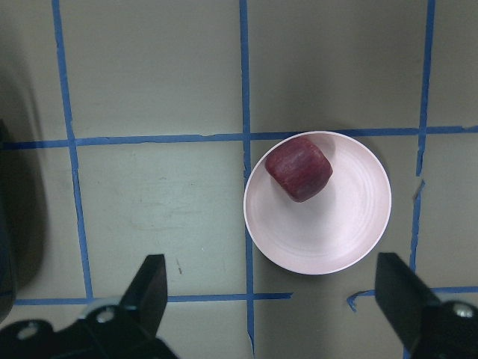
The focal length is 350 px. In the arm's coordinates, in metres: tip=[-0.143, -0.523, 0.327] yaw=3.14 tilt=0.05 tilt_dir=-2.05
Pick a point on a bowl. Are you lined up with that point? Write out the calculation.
Bowl: at (321, 235)
Where the gripper would land: (253, 170)
Gap right in the image ≈ 0.095 m
Gap up in the image ≈ -0.098 m
Image right, in the arm's axes = (cos(yaw), sin(yaw)) = (cos(3.14), sin(3.14)) = (-1.000, 0.002)
Image up, in the arm's axes = (-sin(yaw), cos(yaw)) = (-0.002, -1.000)
Move = gap right * image right + gap up * image up = 0.095 * (-1.000, 0.002) + (-0.098) * (-0.002, -1.000) = (-0.095, 0.098) m
Goal = tip + move = (-0.143, -0.523) + (-0.095, 0.098) = (-0.238, -0.425) m
Distance to move = sqrt((-0.095)^2 + 0.098^2) = 0.136 m
Lined up (within 0.02 m)? 0.136 >= 0.02, so no
